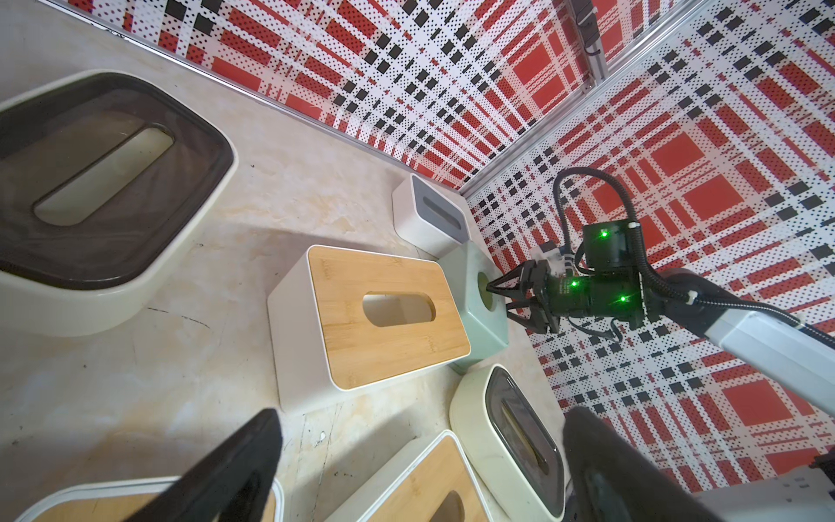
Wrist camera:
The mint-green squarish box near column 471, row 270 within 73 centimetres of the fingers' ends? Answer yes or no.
Yes

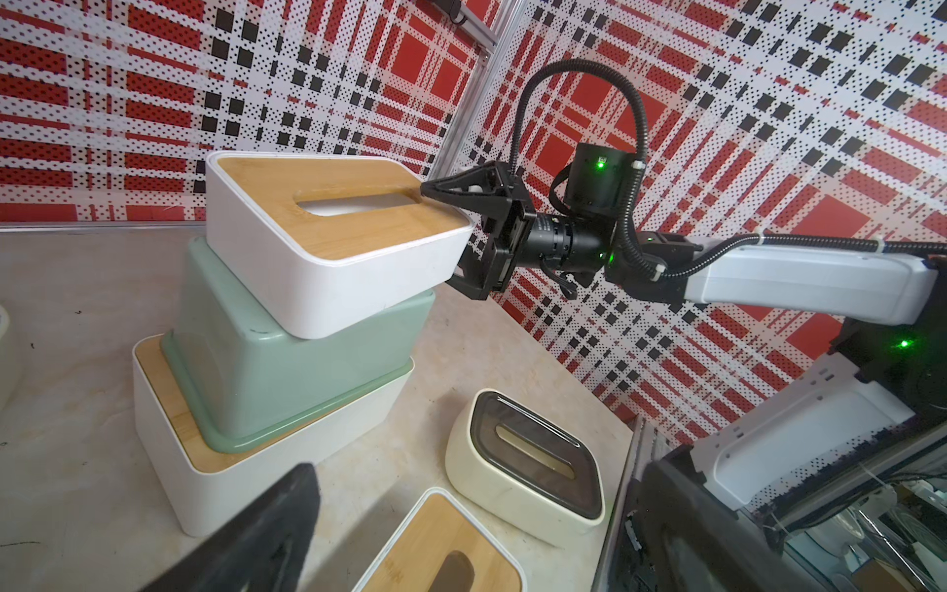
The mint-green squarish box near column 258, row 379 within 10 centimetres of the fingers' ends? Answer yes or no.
No

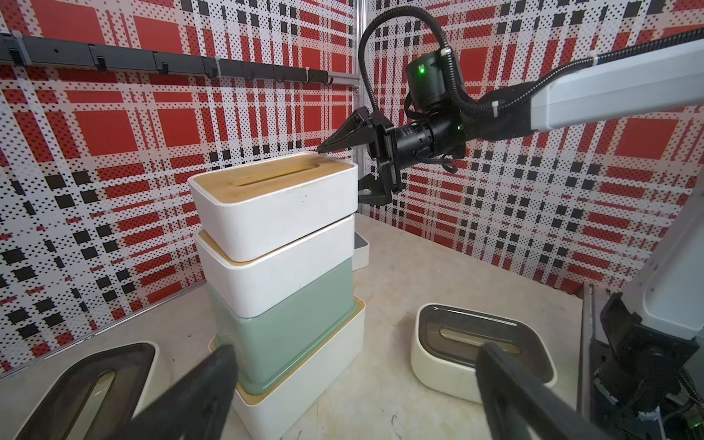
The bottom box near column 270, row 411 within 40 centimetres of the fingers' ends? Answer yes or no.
Yes

